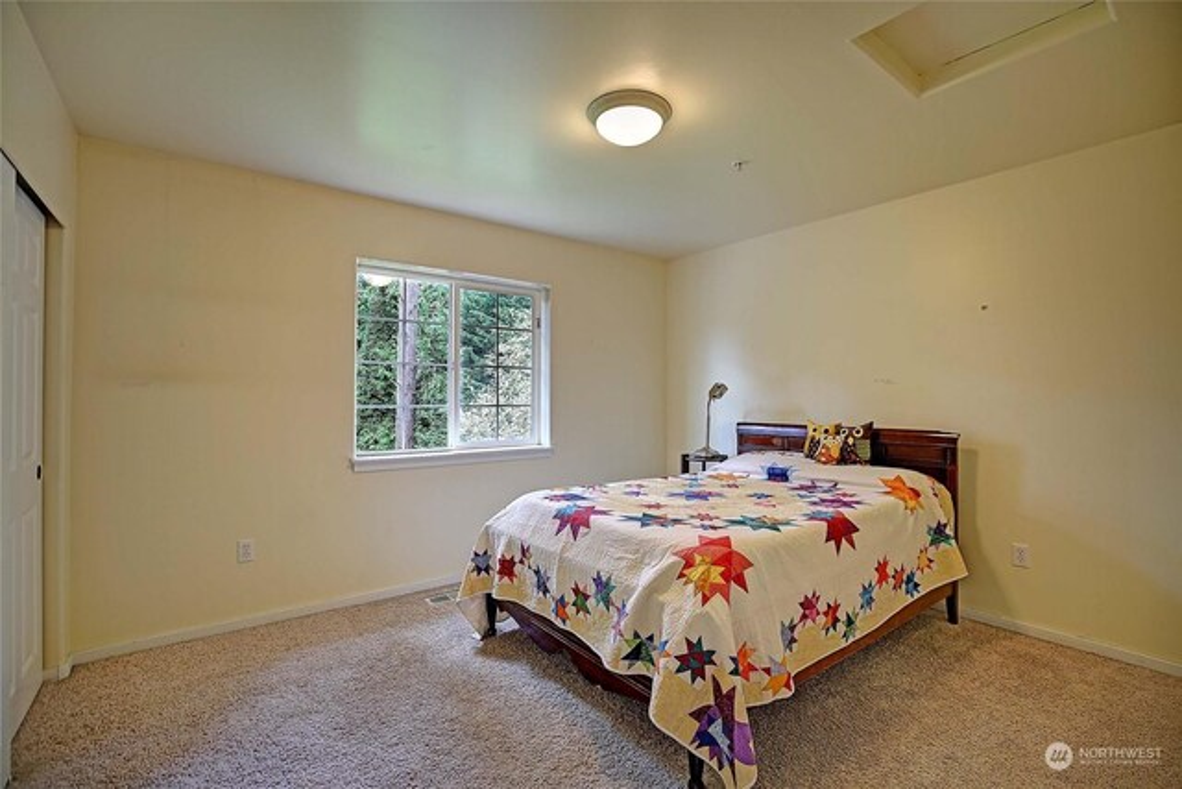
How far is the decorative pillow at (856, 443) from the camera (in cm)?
315.8
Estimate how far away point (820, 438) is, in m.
3.31
